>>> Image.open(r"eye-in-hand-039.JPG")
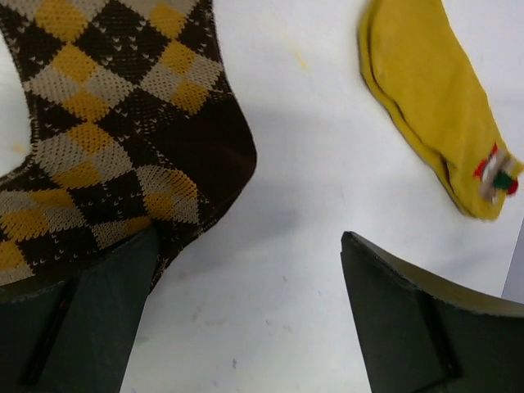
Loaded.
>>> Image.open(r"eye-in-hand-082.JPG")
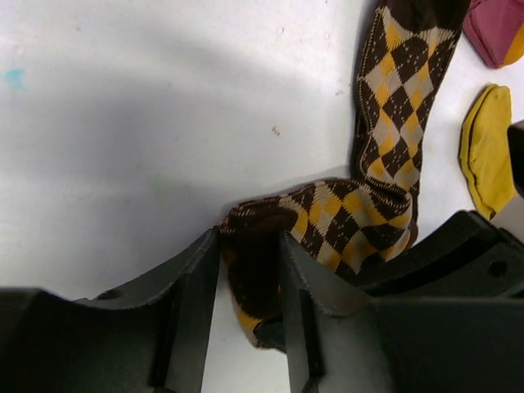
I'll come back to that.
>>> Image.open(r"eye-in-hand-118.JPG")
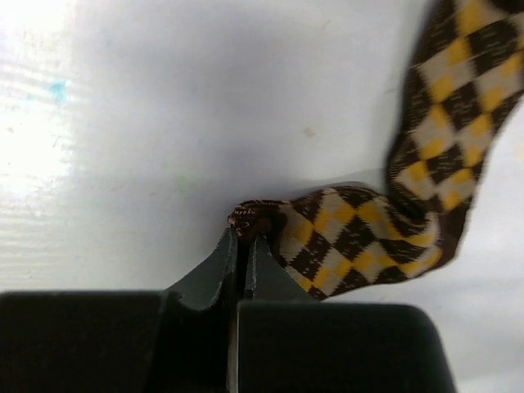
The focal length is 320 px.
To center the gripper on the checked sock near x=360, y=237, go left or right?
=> right
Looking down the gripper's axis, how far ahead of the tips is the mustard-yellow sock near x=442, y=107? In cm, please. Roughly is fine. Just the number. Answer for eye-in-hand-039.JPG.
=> 14
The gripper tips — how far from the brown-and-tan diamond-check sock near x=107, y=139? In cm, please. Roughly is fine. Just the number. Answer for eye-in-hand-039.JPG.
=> 7
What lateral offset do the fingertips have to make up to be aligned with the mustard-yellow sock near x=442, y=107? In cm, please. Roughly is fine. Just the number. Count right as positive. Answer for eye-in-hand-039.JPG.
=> 15
